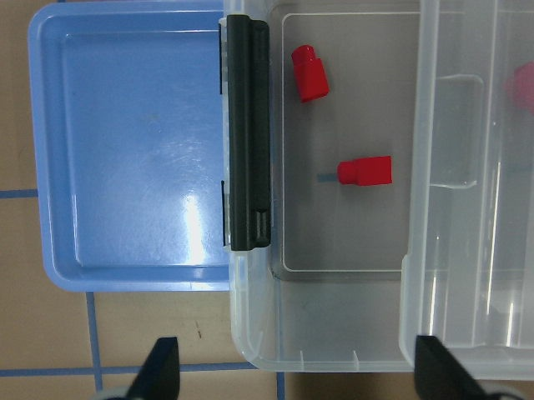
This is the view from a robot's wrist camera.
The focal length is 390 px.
I'm teleoperating. How do I nudge the gripper in its own frame to get to the red block at 370,171 in cm? Answer: right 10.0, up 6.3, forward 27.7
